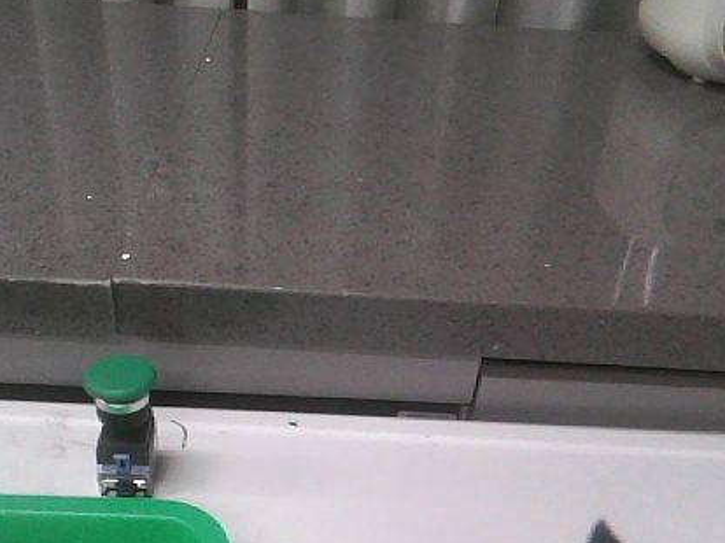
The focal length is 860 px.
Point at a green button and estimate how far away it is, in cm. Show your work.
Location: (118, 379)
Edge pixels: (84, 379), (154, 379)
Apparent span = 154 - 84 = 70 px
Actual span: about 3.6 cm
Depth = focal length * actual span / apparent span = 860 * 3.6 / 70 = 44.2 cm
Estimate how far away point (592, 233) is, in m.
0.580
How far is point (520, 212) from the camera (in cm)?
60.2
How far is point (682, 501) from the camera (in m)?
0.512
